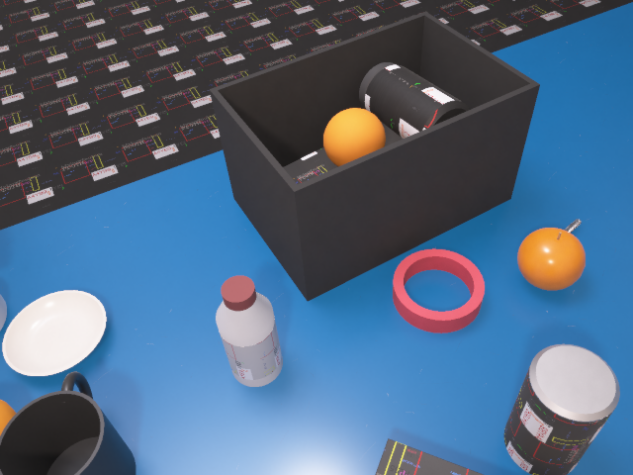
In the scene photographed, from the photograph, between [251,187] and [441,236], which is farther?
[441,236]

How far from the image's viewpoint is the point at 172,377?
0.612 meters

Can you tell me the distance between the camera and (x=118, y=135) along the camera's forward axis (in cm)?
233.7

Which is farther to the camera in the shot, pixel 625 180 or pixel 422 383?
pixel 625 180

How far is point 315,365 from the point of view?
2.006 feet

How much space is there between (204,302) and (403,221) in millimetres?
244

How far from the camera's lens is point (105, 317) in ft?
2.117

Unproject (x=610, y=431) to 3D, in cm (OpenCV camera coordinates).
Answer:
(27.2, 18.0, 54.7)

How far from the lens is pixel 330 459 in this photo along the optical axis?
0.545 metres

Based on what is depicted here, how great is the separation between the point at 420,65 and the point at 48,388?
0.600 m

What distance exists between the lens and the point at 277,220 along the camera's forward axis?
63.6 centimetres

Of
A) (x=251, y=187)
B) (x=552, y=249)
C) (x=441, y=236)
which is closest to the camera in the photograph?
(x=552, y=249)

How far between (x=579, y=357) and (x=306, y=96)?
0.437 m

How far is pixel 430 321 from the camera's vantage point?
0.616 meters

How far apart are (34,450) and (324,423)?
10.34 inches

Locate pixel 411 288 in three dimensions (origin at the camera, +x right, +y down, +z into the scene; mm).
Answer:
(108, 58, 671)

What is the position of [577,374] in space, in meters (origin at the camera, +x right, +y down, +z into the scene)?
(0.201, 0.105, 0.455)

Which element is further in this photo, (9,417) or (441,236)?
(441,236)

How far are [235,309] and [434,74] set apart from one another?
0.442 metres

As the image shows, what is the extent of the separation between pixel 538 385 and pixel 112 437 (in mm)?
349

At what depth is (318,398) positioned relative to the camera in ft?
1.925

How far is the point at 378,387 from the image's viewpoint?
1.938ft

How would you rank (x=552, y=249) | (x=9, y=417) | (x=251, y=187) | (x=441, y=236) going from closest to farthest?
1. (x=9, y=417)
2. (x=552, y=249)
3. (x=251, y=187)
4. (x=441, y=236)
